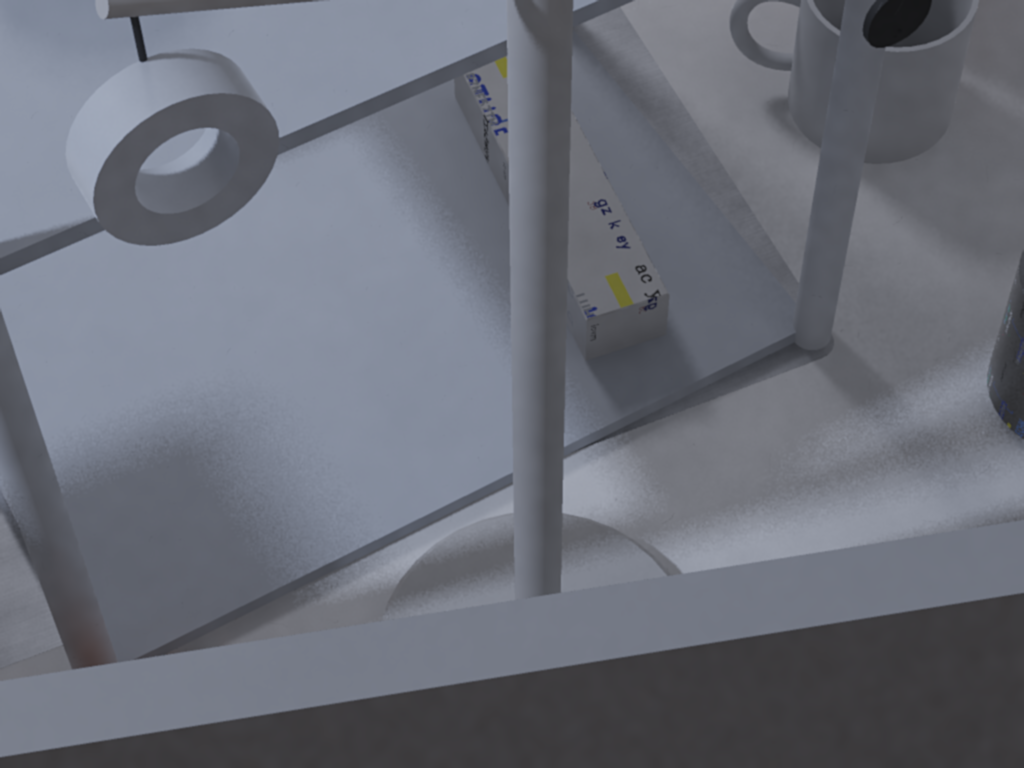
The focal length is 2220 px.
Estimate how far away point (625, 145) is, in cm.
120.6
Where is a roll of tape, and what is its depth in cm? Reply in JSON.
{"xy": [157, 116], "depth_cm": 60.0}
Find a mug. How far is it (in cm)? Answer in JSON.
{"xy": [904, 81], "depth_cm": 115.5}
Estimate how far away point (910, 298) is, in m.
1.157
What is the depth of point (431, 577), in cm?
104.9
